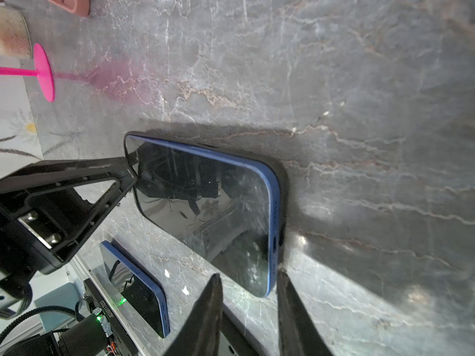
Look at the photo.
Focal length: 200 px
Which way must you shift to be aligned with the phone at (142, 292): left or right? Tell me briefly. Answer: That's left.
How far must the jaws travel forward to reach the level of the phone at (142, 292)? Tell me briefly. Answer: It's 93 millimetres.
